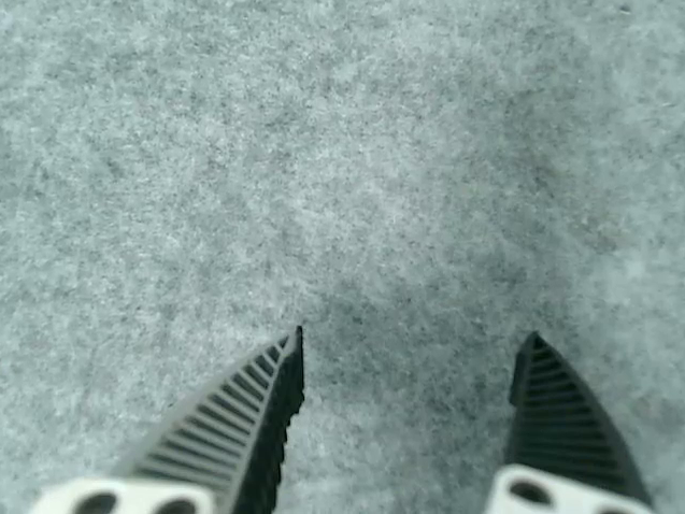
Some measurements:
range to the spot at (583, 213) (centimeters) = 15.0
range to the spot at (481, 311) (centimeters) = 14.7
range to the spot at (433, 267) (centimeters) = 14.8
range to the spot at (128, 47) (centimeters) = 15.3
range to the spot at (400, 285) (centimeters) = 14.7
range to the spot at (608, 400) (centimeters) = 14.5
